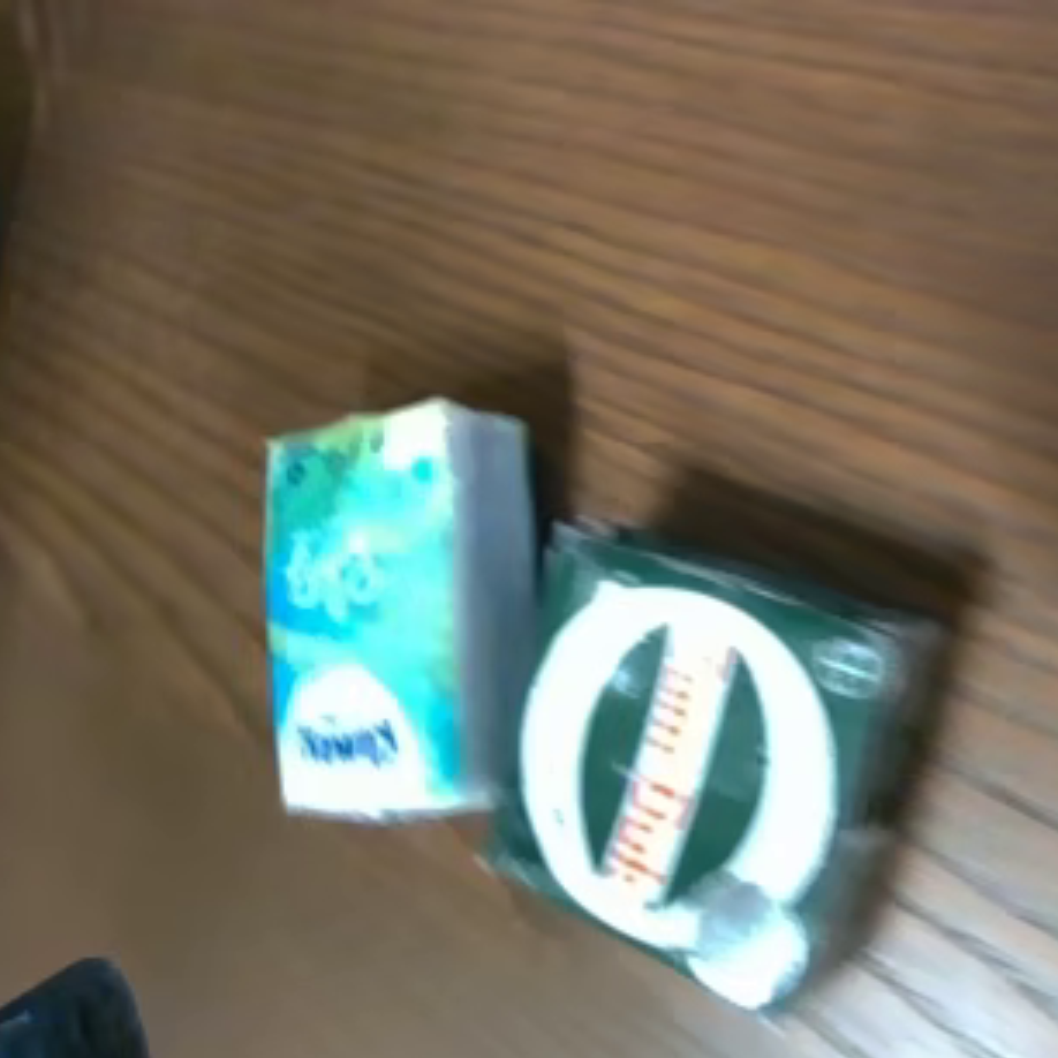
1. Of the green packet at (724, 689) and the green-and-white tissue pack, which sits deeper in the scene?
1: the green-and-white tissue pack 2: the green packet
1
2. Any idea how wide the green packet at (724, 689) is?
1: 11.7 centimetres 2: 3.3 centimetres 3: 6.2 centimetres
3
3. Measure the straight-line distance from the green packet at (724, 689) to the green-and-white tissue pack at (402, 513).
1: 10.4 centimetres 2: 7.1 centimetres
2
